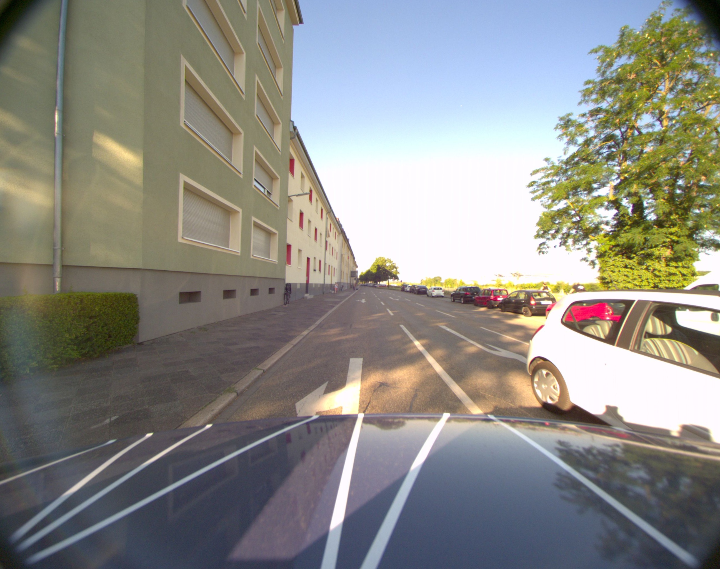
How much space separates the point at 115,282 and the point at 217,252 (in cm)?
317

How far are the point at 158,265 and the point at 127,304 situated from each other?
1253mm

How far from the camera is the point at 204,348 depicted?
6016 mm

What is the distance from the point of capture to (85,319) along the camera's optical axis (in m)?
4.13

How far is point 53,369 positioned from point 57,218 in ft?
9.12

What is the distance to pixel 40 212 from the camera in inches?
177

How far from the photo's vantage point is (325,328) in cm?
943

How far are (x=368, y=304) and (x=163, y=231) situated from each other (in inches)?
552

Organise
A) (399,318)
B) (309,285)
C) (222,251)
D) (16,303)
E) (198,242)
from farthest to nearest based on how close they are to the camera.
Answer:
(309,285), (399,318), (222,251), (198,242), (16,303)

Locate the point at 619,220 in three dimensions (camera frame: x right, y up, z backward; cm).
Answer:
(1477, 380, -1445)

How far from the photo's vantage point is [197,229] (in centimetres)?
766

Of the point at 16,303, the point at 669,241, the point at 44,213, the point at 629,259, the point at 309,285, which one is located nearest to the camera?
the point at 16,303

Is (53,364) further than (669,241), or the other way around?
(669,241)

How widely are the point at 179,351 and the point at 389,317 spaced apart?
28.0 ft

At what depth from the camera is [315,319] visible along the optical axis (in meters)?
11.3

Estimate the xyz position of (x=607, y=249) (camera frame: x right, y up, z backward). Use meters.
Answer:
(14.39, 2.24, -14.80)

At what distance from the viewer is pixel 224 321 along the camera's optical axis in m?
8.64

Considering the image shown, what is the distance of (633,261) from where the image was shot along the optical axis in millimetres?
14357

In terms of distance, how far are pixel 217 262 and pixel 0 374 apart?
5.25 meters

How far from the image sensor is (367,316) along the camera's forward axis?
1220 cm

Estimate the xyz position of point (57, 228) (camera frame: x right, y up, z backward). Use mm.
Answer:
(-5527, 1068, -4597)

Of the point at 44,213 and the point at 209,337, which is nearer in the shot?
the point at 44,213

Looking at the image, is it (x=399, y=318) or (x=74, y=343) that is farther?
(x=399, y=318)
